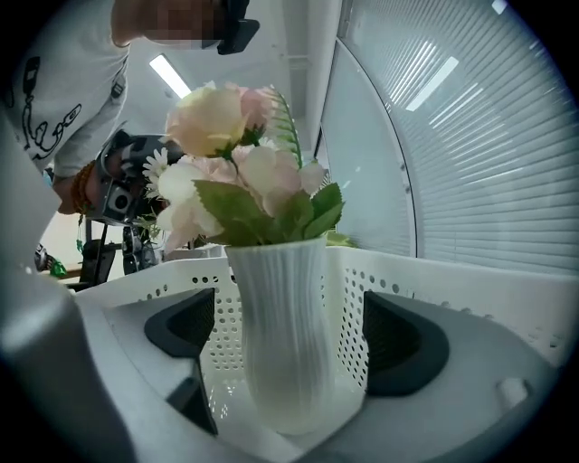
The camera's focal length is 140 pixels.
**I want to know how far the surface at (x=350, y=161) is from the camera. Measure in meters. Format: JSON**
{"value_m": 0.961}

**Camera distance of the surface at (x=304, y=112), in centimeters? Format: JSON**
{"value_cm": 239.0}

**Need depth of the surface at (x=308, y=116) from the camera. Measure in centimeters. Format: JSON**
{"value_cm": 204.7}

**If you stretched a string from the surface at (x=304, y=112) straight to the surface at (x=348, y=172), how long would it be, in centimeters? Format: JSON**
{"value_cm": 247.6}

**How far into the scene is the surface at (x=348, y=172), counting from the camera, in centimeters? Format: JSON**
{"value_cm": 102.4}

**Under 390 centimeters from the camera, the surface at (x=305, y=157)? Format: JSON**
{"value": true}

